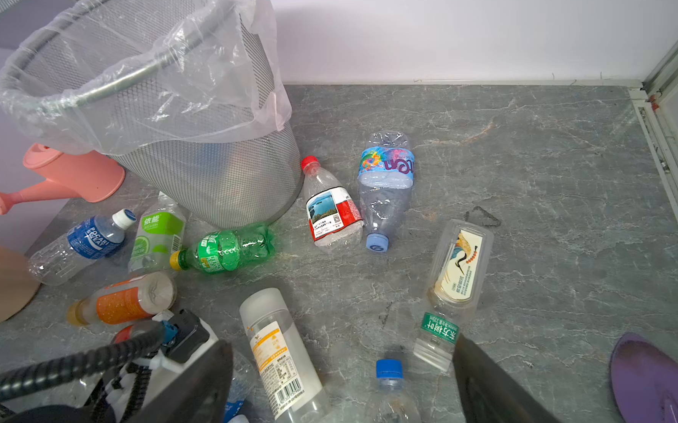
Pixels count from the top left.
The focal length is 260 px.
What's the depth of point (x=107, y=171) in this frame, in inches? Depth: 22 in.
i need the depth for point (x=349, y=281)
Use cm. I'd say 38 cm.
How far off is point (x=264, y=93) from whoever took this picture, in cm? 30 cm from the camera.
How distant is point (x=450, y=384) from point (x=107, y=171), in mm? Roughly 728 mm.
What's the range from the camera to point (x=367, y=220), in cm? The camera is 38 cm from point (x=367, y=220).
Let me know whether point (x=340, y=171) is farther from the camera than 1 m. No.
